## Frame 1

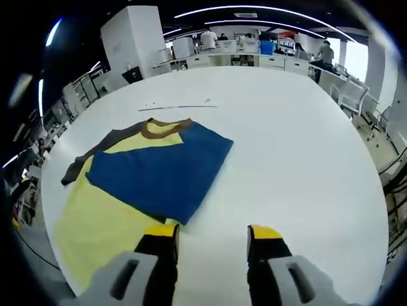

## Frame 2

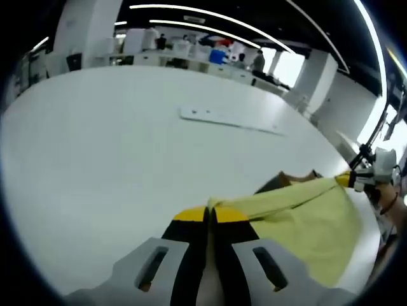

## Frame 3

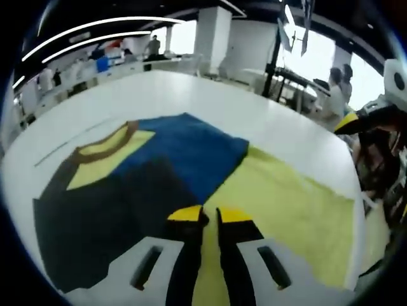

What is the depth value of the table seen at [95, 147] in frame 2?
The table seen at [95, 147] in frame 2 sits 13.8cm from the camera.
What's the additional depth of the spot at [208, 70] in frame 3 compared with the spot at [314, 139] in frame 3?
Behind the spot at [314, 139] in frame 3, at a greater camera distance, sits the spot at [208, 70] in frame 3, by 318.3cm.
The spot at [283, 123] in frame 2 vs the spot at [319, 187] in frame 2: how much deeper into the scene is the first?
The spot at [283, 123] in frame 2 is farther from the camera than the spot at [319, 187] in frame 2 by 24.1cm.
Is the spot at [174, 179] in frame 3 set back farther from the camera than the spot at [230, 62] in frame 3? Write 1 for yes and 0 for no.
0
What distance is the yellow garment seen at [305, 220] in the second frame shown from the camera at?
The camera depth at the yellow garment seen at [305, 220] in the second frame shown is 12.6cm.
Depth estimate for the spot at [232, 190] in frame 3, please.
Measured from the camera, the spot at [232, 190] in frame 3 is 14.4cm away.
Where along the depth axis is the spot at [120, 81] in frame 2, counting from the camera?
Seen from the camera, the spot at [120, 81] in frame 2 lies at a depth of 34.4cm.
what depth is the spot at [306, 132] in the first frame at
From the look of it, the spot at [306, 132] in the first frame is 22.5cm from the camera.
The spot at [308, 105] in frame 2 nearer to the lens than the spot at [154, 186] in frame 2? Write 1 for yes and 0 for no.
0
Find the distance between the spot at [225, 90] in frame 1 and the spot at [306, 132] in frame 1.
distance from the spot at [225, 90] in frame 1 to the spot at [306, 132] in frame 1 is roughly 28.7cm
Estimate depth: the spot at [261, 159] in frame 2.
The spot at [261, 159] in frame 2 is at a depth of 21.3cm.
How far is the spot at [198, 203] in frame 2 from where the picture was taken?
The spot at [198, 203] in frame 2 has a depth from the camera of 12.9cm.
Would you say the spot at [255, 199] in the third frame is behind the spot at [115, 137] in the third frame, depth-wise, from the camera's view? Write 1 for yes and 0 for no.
0
